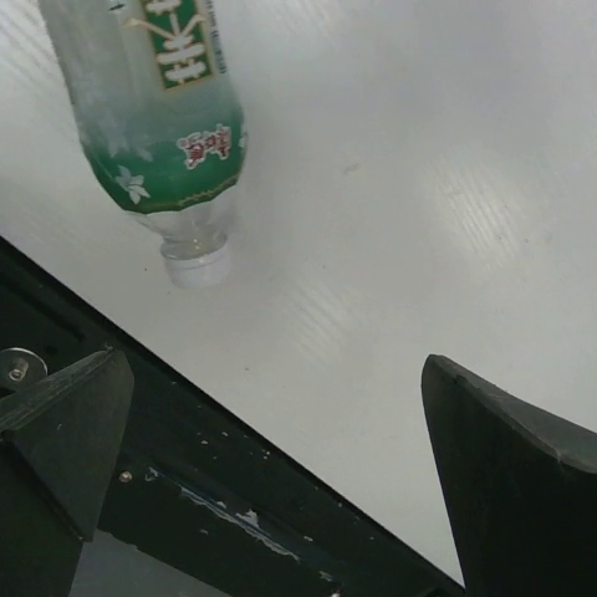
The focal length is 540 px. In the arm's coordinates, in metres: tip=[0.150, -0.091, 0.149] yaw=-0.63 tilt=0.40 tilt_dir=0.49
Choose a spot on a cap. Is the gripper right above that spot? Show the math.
Cap: at (200, 273)
Where the gripper would land: (233, 194)
Gap right in the picture ≈ -0.019 m
Gap up in the picture ≈ -0.019 m
Picture right, in the arm's axes = (cos(yaw), sin(yaw)) = (cos(-0.63), sin(-0.63)) = (0.808, -0.589)
Picture up, in the arm's axes = (-sin(yaw), cos(yaw)) = (0.589, 0.808)
Move = gap right · picture right + gap up · picture up = -0.019 · (0.808, -0.589) + (-0.019) · (0.589, 0.808) = (-0.027, -0.004) m
New position = tip + move = (0.150, -0.091) + (-0.027, -0.004) = (0.123, -0.095) m
Distance to move = √((-0.027)² + (-0.004)²) = 0.027 m
Lined up (within 0.02 m)? 0.027 ≥ 0.02, so no
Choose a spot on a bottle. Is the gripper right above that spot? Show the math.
Bottle: at (157, 108)
Where the gripper would land: (233, 194)
Gap right in the picture ≈ -0.028 m
Gap up in the picture ≈ 0.055 m
Picture right, in the arm's axes = (cos(yaw), sin(yaw)) = (cos(-0.63), sin(-0.63)) = (0.808, -0.589)
Picture up, in the arm's axes = (-sin(yaw), cos(yaw)) = (0.589, 0.808)
Move = gap right · picture right + gap up · picture up = -0.028 · (0.808, -0.589) + 0.055 · (0.589, 0.808) = (0.010, 0.061) m
New position = tip + move = (0.150, -0.091) + (0.010, 0.061) = (0.160, -0.030) m
Distance to move = √(0.010² + 0.061²) = 0.062 m
Lined up (within 0.02 m)? 0.062 ≥ 0.02, so no
